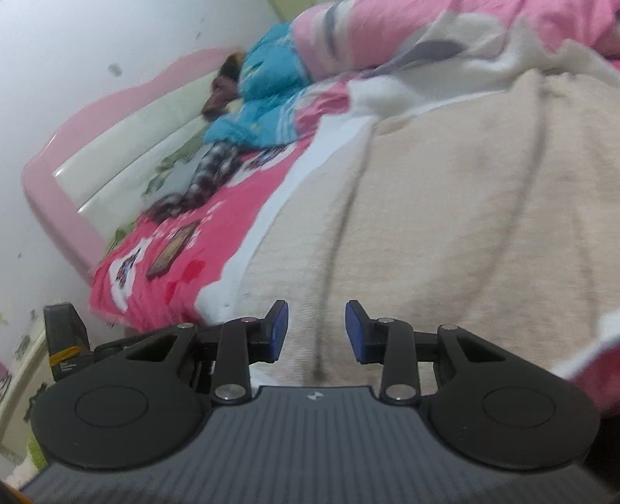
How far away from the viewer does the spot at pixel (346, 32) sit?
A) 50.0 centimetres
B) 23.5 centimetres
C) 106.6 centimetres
A) 50.0 centimetres
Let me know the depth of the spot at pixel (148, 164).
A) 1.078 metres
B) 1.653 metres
A) 1.078 metres
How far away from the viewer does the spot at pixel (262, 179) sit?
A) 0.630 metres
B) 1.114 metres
A) 0.630 metres
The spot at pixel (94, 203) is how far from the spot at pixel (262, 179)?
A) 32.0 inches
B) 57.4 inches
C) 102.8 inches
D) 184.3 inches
A) 32.0 inches
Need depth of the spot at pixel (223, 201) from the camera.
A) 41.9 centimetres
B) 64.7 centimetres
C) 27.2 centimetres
B) 64.7 centimetres
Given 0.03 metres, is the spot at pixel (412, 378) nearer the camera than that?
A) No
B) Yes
A) No
